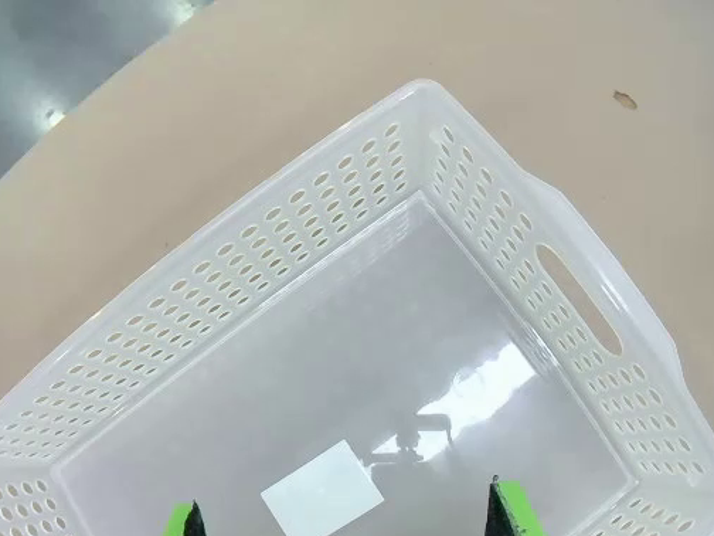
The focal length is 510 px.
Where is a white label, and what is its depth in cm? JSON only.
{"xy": [323, 495], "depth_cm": 23.9}
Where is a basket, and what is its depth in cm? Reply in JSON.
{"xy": [230, 270], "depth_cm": 21.4}
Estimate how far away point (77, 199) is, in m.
0.281
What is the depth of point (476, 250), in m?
0.237
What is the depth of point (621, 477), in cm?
21.8
